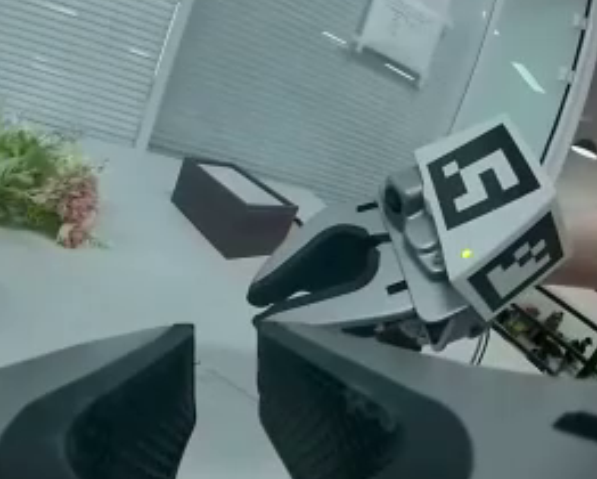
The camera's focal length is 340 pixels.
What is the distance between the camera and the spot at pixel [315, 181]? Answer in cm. 116.8
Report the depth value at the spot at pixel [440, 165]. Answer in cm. 19.7
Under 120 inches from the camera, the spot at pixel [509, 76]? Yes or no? Yes
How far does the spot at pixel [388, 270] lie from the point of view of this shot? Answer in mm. 216
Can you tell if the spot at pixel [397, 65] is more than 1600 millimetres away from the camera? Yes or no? No
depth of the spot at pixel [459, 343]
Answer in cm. 59.9
